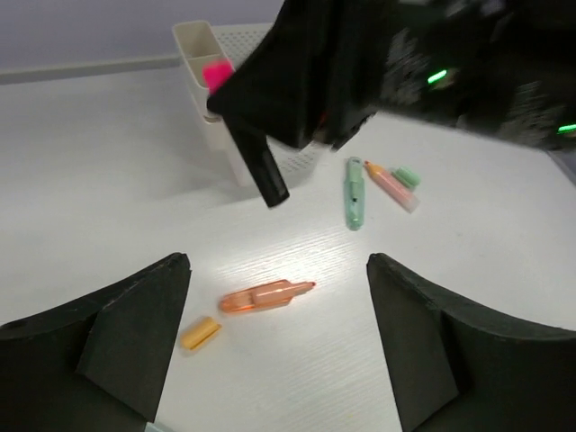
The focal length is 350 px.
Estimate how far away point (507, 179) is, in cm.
61.0
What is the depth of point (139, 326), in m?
0.106
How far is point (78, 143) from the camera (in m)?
0.454
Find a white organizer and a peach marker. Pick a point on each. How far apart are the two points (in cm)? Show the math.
White organizer: at (237, 40), depth ≈ 50.0 cm
Peach marker: at (381, 175), depth ≈ 53.3 cm
Difference across the image ≈ 28.5 cm
Depth difference = 53.3 - 50.0 = 3.3 cm
Total distance = sqrt(difference across the image^2 + depth difference^2) = sqrt(28.5^2 + 3.3^2) = 28.7 cm
